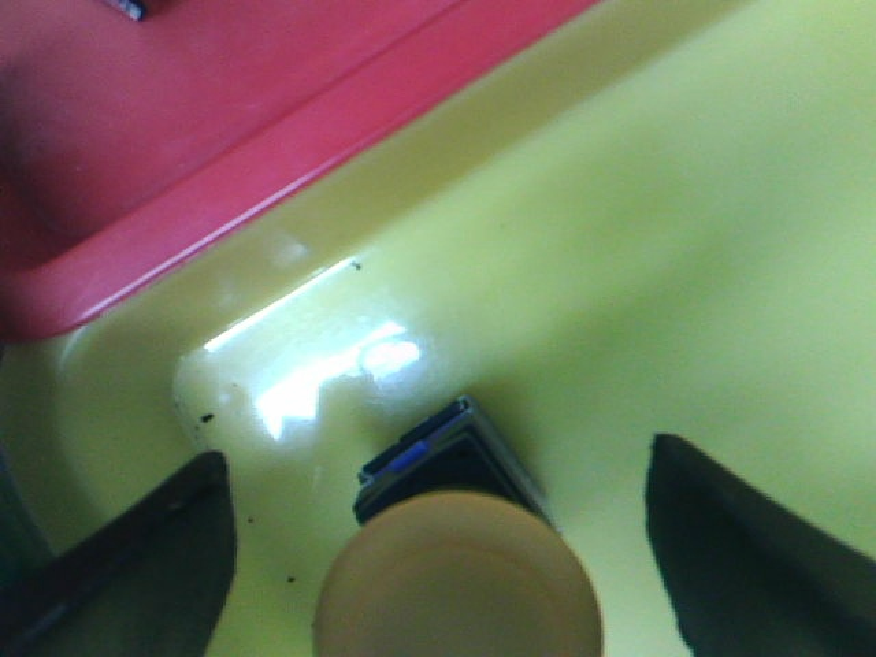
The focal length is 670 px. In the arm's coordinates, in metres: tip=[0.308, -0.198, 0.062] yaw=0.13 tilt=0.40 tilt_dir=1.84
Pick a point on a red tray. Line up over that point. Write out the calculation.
Red tray: at (153, 133)
Spot straight below the gripper: (451, 497)
Gap right in the image ~ -0.072 m
Gap up in the image ~ 0.078 m
Image right, in the arm's axes = (cos(yaw), sin(yaw)) = (cos(0.13), sin(0.13)) = (0.992, 0.130)
Image up, in the arm's axes = (-sin(yaw), cos(yaw)) = (-0.130, 0.992)
Move = gap right * image right + gap up * image up = -0.072 * (0.992, 0.130) + 0.078 * (-0.130, 0.992) = (-0.082, 0.068) m
New position = tip + move = (0.308, -0.198) + (-0.082, 0.068) = (0.226, -0.130) m
Distance to move = sqrt((-0.082)**2 + 0.068**2) = 0.107 m
Lined up to begin with (within 0.02 m)? 0.107 >= 0.02, so no
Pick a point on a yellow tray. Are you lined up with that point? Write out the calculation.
Yellow tray: at (616, 245)
Spot straight below the gripper: (451, 497)
Gap right in the image ~ 0.039 m
Gap up in the image ~ 0.048 m
Image right, in the arm's axes = (cos(yaw), sin(yaw)) = (cos(0.13), sin(0.13)) = (0.992, 0.130)
Image up, in the arm's axes = (-sin(yaw), cos(yaw)) = (-0.130, 0.992)
Move = gap right * image right + gap up * image up = 0.039 * (0.992, 0.130) + 0.048 * (-0.130, 0.992) = (0.032, 0.053) m
New position = tip + move = (0.308, -0.198) + (0.032, 0.053) = (0.340, -0.145) m
Distance to move = sqrt(0.032**2 + 0.053**2) = 0.062 m
Lined up (within 0.02 m)? 0.062 >= 0.02, so no
